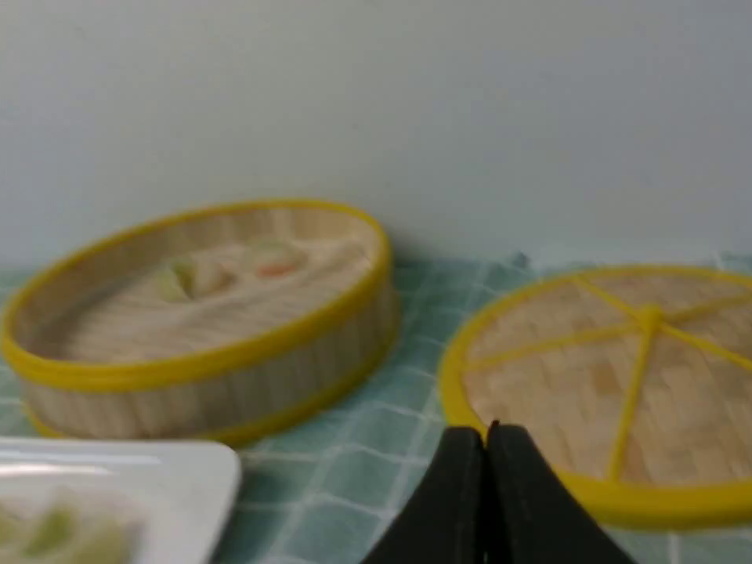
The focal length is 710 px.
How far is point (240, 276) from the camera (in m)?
0.57
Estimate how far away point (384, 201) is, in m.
0.61
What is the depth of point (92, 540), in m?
0.34
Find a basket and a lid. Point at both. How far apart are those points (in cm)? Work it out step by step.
Basket: pixel (204, 376), depth ≈ 39.5 cm
Lid: pixel (665, 392), depth ≈ 38.8 cm
Gap in the image plane ≈ 25.4 cm
Depth gap = 39.5 - 38.8 = 0.7 cm
Total distance = √(gap in the image plane² + depth gap²) = √(25.4² + 0.7²) = 25.4 cm
